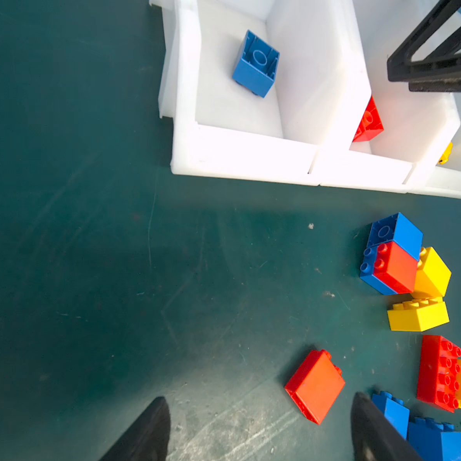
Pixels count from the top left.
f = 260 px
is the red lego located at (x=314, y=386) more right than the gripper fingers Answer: Yes
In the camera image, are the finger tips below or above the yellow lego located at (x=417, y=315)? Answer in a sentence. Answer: In the camera image, the finger tips are below the yellow lego located at (x=417, y=315).
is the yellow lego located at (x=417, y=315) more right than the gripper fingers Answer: Yes
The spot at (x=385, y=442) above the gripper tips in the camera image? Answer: No.
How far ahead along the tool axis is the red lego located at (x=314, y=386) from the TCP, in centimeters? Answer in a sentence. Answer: Looking down the gripper's axis, the fingertips are behind the red lego located at (x=314, y=386) by 6.9 cm.
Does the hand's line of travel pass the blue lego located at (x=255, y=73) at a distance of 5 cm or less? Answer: No
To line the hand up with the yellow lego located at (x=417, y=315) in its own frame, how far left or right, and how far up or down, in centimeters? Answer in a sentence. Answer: The alignment correction needed for the yellow lego located at (x=417, y=315) in the tool frame is 14.8 cm right and 7.3 cm down.
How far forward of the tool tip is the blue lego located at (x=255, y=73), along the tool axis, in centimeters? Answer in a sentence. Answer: Moving straight along its axis, the tool tip reaches the level of the blue lego located at (x=255, y=73) after 19.2 cm.
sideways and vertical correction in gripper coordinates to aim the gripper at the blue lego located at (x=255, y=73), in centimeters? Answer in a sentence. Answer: To center the blue lego located at (x=255, y=73) on the tool axis, the gripper moves 0.1 cm left and 11.0 cm up.
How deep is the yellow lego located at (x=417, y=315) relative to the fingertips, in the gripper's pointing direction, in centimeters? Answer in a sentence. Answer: Along the tool axis, the yellow lego located at (x=417, y=315) sits beyond the tool tip by 12.4 cm.
